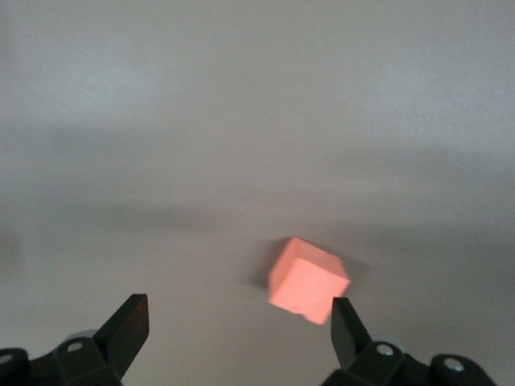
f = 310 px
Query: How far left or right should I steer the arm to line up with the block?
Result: Right: 2 in
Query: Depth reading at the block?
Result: 13 in
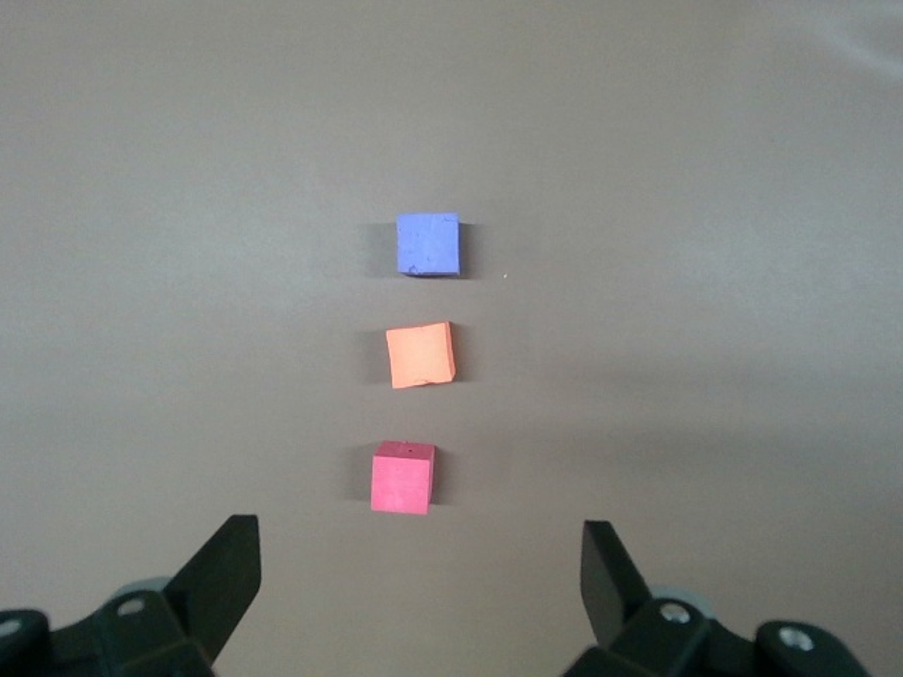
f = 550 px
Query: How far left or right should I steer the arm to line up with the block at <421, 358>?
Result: Left: 1 in
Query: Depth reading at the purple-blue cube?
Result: 22 in
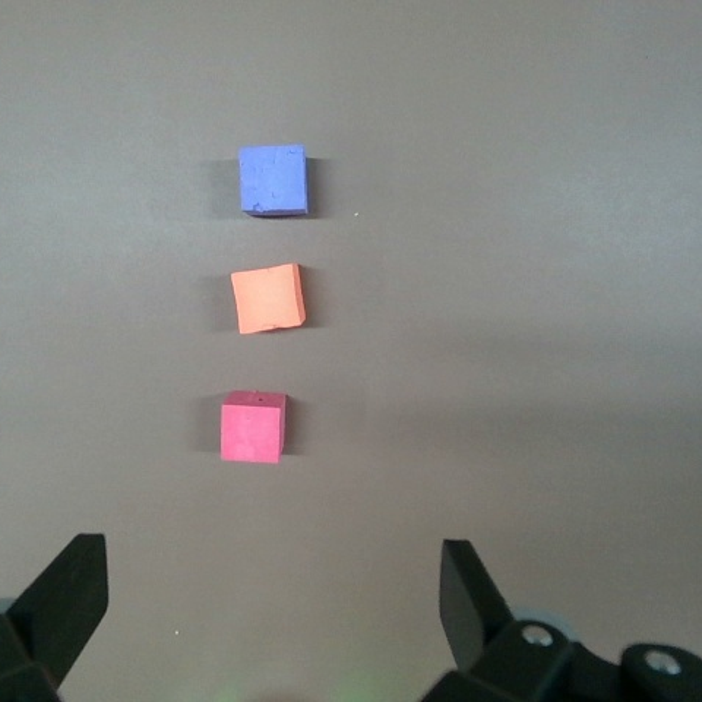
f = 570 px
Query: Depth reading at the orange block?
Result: 22 in
